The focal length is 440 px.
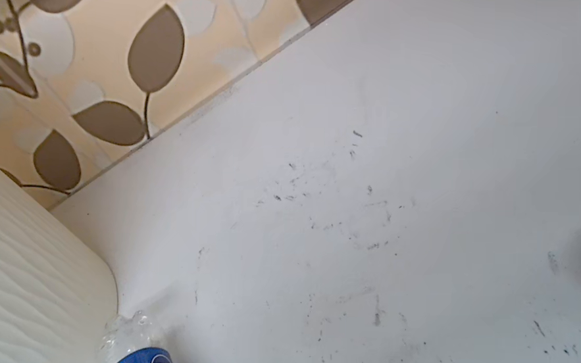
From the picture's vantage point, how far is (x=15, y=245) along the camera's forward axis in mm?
341

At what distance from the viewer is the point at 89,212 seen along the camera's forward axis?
1.896ft

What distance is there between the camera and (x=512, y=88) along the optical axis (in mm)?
420

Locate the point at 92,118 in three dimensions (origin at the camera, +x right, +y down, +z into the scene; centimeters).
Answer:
(-27.8, -8.3, 58.0)

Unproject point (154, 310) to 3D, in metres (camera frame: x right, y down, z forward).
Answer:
(-0.141, 0.124, 0.433)

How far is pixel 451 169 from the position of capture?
39.8 cm

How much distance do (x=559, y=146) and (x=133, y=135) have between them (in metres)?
0.491

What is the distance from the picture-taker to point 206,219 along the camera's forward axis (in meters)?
0.476

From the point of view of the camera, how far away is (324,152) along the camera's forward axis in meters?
0.463

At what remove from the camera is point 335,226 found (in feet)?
1.340

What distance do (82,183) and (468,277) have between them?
54.3 centimetres

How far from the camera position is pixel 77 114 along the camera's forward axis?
571mm

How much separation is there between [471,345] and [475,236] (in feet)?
0.254

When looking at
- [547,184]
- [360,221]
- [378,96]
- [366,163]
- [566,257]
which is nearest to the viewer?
[566,257]

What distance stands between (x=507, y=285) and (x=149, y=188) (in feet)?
1.312

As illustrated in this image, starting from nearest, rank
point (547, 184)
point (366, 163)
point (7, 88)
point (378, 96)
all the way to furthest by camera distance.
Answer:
point (547, 184), point (366, 163), point (378, 96), point (7, 88)

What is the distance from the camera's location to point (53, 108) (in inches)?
21.82

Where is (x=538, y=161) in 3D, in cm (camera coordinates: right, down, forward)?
(17.9, -1.3, 37.2)

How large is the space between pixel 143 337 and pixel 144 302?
0.090 metres

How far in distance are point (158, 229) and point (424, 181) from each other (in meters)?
0.288

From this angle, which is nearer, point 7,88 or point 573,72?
point 573,72

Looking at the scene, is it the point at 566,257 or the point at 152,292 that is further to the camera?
the point at 152,292

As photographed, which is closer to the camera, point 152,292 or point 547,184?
point 547,184
